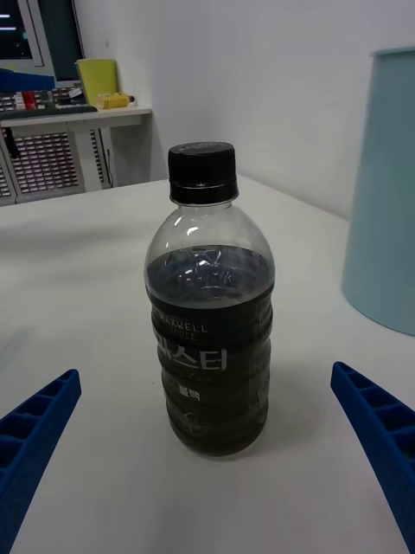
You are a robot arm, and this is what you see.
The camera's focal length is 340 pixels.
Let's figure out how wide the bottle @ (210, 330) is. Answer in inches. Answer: Roughly 2.4 inches.
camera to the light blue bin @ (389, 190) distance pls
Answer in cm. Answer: Roughly 27.2 centimetres.
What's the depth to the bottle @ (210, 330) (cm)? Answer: Roughly 16.1 centimetres.
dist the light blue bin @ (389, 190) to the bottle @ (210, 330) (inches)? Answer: Roughly 8.2 inches.
